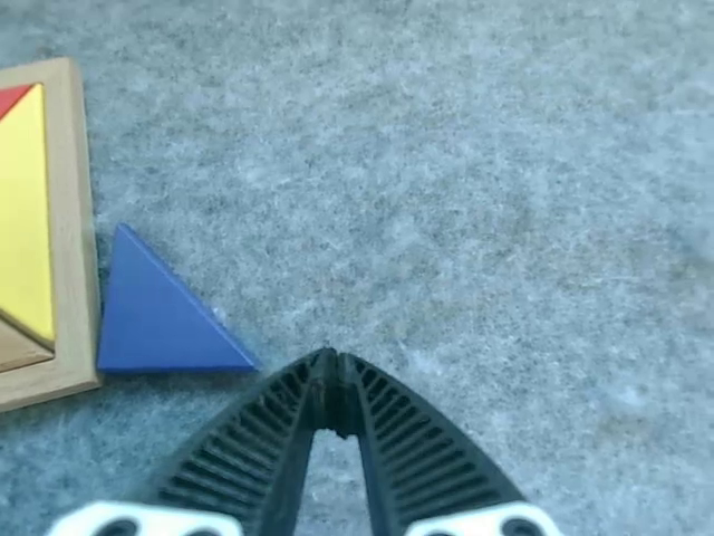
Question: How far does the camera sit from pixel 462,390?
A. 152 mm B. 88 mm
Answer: A.

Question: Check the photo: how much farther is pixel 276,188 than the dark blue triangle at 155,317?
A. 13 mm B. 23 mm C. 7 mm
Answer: B.

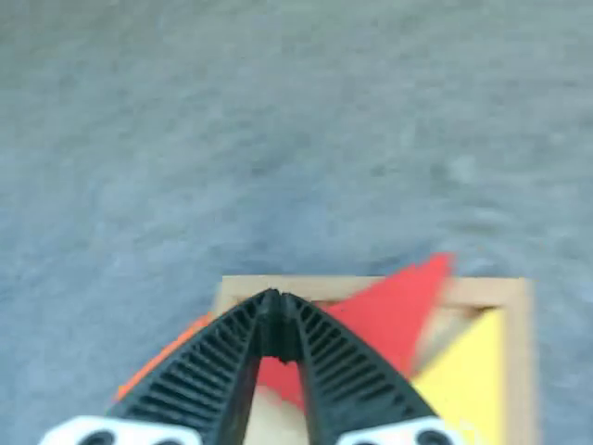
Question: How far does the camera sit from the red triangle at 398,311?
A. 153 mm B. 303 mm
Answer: A.

